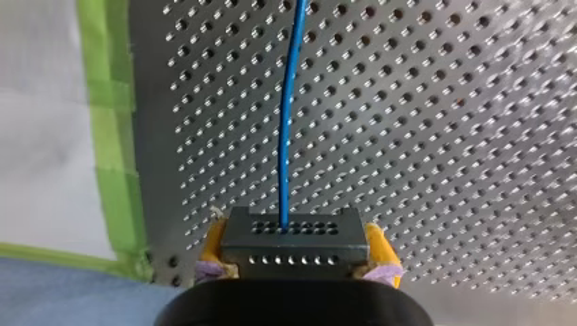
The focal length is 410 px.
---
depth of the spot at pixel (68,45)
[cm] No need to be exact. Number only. 34
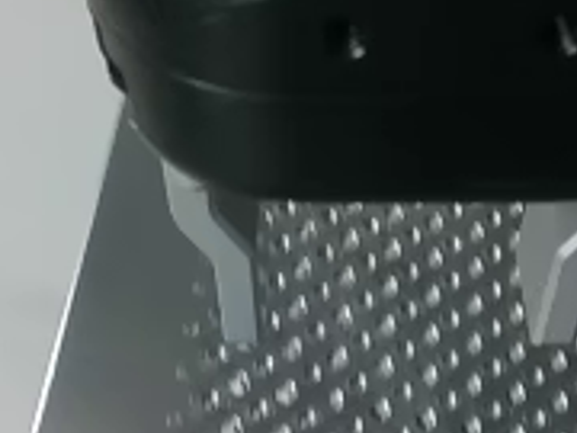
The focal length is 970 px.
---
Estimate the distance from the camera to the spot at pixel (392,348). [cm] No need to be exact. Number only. 42
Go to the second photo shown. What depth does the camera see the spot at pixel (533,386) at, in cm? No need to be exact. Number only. 42
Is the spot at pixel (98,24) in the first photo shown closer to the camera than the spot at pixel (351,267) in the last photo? yes
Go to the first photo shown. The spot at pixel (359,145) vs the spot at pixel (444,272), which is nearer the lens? spot at pixel (359,145)
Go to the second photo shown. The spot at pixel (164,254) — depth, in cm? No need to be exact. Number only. 42
